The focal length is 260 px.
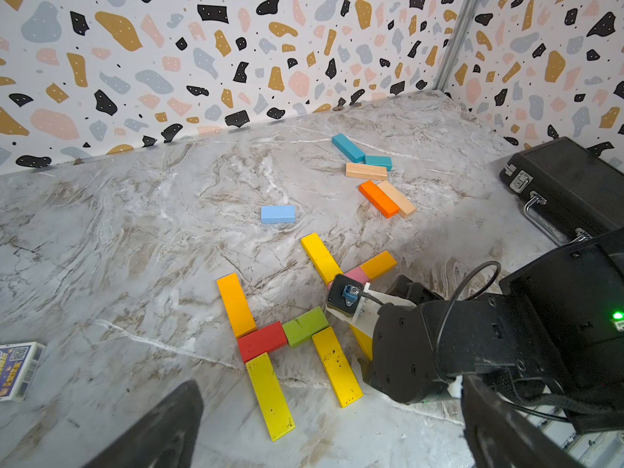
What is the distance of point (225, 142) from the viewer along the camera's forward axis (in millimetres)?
605

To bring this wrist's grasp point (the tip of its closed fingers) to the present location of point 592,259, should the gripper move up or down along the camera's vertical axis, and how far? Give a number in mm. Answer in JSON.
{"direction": "up", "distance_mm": 40}

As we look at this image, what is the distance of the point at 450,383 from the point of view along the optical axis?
132mm

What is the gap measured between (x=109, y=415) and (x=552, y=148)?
0.88m

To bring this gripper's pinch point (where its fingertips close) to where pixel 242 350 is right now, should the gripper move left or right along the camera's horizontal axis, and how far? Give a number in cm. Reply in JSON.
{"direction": "left", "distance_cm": 9.5}

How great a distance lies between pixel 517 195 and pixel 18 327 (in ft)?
2.88

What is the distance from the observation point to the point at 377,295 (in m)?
0.25

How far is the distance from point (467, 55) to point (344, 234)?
0.72m

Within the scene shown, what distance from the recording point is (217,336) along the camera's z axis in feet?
1.19

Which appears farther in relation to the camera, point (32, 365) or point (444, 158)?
point (444, 158)

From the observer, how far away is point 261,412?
1.023ft

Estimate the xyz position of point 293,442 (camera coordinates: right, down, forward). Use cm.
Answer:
(-2.0, 22.5, 29.5)

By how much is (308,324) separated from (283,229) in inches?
6.84

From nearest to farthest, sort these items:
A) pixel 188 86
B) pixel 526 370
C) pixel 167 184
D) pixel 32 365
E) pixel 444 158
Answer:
pixel 526 370 → pixel 32 365 → pixel 167 184 → pixel 188 86 → pixel 444 158

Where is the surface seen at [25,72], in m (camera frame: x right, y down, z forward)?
(-0.451, -0.239, 0.459)

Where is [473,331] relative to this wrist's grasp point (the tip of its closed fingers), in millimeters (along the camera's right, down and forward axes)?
(88, 0, 53)

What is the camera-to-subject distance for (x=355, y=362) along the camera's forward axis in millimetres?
346

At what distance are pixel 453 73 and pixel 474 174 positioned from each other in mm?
437

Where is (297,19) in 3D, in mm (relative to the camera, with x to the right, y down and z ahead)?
(-28, -422, 572)

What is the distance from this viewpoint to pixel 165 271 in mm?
418

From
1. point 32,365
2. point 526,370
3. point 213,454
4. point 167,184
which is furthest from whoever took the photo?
point 167,184

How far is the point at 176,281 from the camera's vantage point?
0.41 meters

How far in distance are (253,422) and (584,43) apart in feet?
3.03

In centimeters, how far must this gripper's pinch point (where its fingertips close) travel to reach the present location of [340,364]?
26.3

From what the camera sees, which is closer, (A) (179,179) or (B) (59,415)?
(B) (59,415)

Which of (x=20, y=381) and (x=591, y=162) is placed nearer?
(x=20, y=381)

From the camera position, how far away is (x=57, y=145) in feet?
1.77
